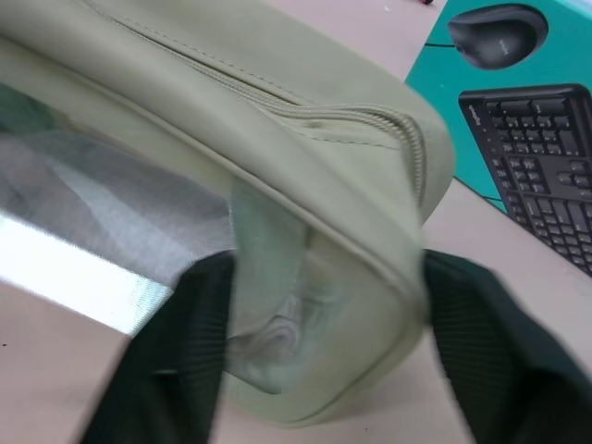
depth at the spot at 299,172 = 3 inches
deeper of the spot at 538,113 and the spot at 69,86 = the spot at 538,113
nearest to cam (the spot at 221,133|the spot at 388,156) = the spot at 221,133
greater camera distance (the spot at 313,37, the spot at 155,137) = the spot at 313,37
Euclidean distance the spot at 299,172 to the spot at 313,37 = 3 inches
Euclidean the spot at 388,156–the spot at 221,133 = 2 inches
